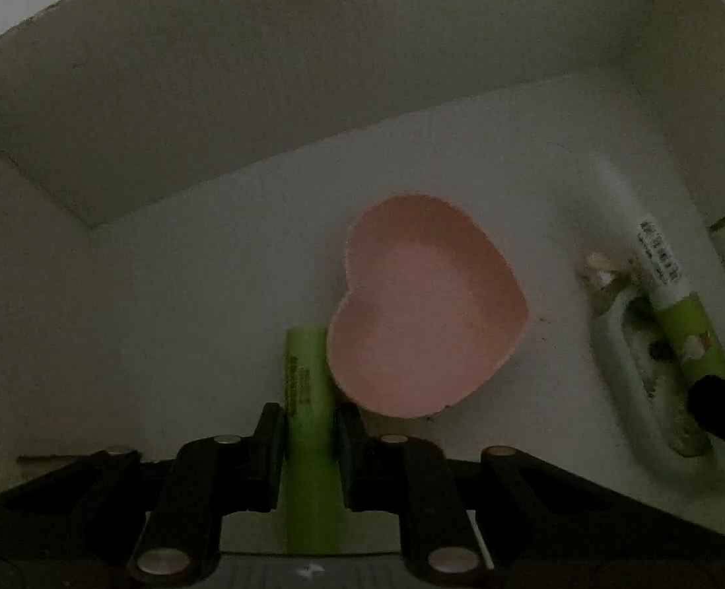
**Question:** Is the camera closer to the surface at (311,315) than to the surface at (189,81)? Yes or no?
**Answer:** no

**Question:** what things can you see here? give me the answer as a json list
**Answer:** ["pink heart-shaped dish", "green stick", "white-and-green tube", "pale greenish object", "white box", "black gripper"]

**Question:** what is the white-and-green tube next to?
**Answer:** it's right by a pale greenish object with rounded edges.

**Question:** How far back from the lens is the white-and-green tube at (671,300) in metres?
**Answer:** ~0.147 metres

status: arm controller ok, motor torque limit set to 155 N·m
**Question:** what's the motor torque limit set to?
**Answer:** 155 N·m

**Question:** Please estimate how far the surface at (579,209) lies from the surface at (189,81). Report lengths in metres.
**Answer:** ~0.152 metres

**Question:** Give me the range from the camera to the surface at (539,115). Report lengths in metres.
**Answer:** ~0.193 metres

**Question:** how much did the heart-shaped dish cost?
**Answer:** i can't tell its price from a photo.

